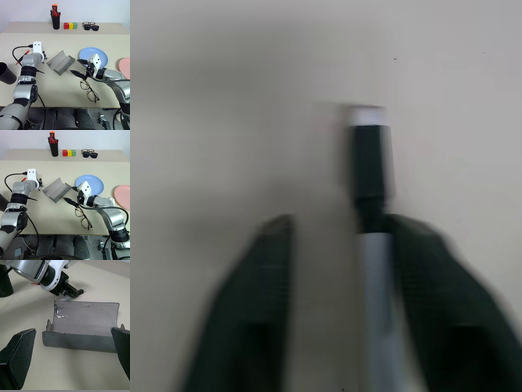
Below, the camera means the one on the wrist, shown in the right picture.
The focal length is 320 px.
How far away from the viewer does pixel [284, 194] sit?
Roughly 4.2 inches.

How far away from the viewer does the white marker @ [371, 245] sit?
Roughly 4.1 inches.

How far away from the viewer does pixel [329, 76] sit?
Roughly 4.8 inches.

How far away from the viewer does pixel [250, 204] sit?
Roughly 4.2 inches.

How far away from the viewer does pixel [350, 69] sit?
Roughly 4.9 inches.

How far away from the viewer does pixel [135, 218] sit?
Roughly 4.1 inches.

